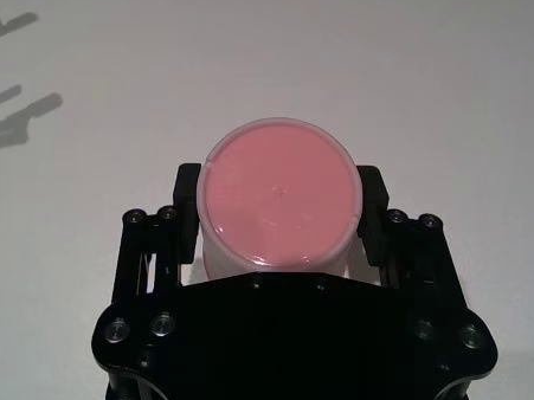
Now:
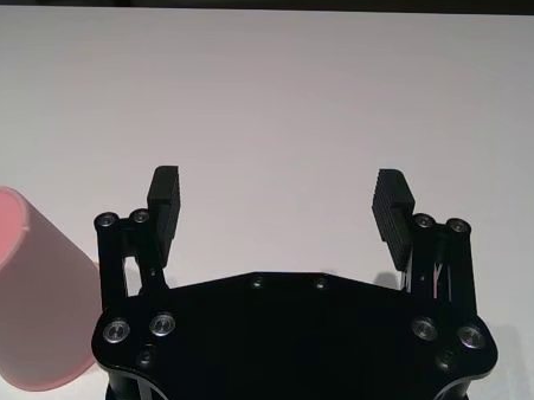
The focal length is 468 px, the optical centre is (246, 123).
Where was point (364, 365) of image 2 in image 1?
on the gripper
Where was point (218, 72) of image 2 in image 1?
out of view
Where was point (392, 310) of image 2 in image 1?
on the gripper
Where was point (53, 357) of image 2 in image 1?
hidden
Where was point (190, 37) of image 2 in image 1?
out of view
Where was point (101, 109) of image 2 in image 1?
[304, 4]
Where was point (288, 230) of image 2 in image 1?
out of view
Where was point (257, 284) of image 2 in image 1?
on the gripper
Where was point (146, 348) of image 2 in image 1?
on the gripper
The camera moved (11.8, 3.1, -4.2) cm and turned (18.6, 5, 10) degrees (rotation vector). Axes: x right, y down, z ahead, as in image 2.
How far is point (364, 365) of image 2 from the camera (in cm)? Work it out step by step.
Same point in image 1: it moves with the camera, so can't triangulate
Estimated depth ≈ 9.6 cm
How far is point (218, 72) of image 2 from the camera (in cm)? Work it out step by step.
Same point in image 1: out of view, so can't triangulate
Estimated depth ≈ 36.8 cm
